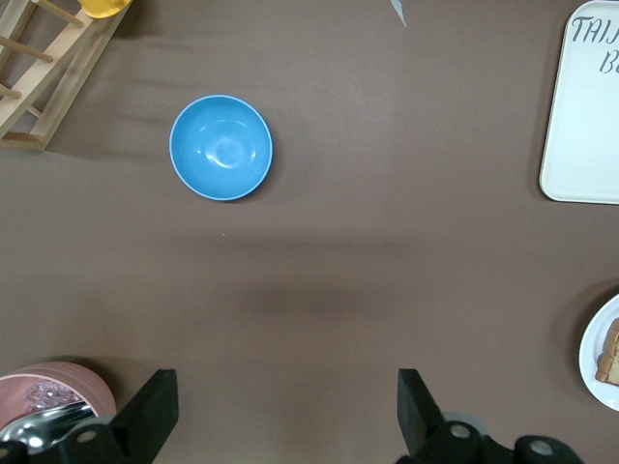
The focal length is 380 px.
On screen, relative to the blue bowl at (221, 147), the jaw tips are lower.
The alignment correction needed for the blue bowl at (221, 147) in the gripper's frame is 0.119 metres left and 0.155 metres up.
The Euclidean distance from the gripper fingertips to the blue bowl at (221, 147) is 0.425 metres.
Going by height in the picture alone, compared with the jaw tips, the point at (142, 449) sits lower.
